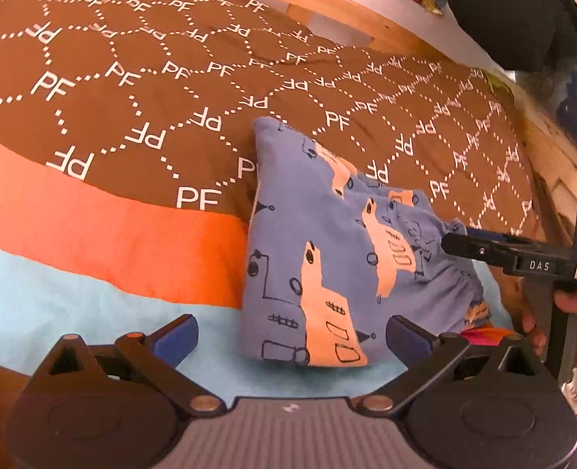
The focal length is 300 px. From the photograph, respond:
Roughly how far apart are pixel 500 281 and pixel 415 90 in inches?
13.89

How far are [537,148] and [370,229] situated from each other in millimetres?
615

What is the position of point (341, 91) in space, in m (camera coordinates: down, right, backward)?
(-0.205, 0.075, -0.383)

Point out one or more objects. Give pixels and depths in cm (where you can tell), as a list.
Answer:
- bed [102,101]: 19.5 cm
- pale blue band [42,308]
- pants [321,256]: 18.2 cm
- orange band [102,241]

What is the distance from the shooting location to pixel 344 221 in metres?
0.20

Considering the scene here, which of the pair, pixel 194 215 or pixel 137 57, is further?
pixel 137 57

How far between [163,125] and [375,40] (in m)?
0.50

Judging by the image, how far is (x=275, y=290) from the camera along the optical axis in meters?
0.15

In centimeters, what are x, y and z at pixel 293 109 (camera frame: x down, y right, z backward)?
(-14.5, 0.5, -32.1)

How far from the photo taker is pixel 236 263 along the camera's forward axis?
7.36 inches

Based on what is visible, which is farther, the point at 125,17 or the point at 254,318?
the point at 125,17

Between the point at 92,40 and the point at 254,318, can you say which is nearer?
the point at 254,318

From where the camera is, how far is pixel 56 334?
10.5cm

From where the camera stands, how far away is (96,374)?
60mm

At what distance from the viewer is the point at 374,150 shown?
1.127 ft

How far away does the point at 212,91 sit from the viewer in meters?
0.29

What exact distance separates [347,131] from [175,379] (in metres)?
0.33

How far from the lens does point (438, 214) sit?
13.18 inches
